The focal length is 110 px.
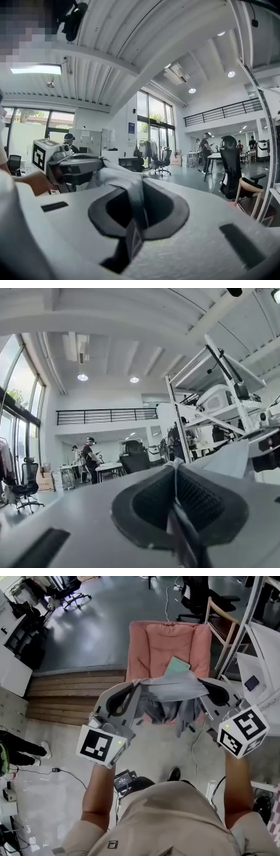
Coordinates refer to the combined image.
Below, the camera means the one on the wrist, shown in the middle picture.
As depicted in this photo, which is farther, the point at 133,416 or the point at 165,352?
the point at 133,416

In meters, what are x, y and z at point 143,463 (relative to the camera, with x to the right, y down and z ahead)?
(0.034, 0.421, 1.341)

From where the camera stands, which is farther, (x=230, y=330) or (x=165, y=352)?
(x=165, y=352)

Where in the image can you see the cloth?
[227, 459]

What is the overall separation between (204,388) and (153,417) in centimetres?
674.4

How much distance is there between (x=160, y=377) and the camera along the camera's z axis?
25.887ft

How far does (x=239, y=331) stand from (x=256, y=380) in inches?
46.12

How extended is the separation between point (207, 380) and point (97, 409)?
673.0cm

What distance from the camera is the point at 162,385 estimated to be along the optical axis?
8400mm

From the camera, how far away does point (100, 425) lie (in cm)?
672.3

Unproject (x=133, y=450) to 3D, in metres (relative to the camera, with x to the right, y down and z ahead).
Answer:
(-0.076, 0.274, 1.427)

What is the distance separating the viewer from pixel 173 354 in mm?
5572

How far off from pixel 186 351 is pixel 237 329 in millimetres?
1150

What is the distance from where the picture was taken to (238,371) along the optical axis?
2.428 ft

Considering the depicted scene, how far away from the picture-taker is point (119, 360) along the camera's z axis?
5.922 metres

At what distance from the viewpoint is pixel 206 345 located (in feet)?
1.843

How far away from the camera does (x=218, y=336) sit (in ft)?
4.088

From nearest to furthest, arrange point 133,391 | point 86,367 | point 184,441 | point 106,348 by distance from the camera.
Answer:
point 184,441 < point 106,348 < point 86,367 < point 133,391
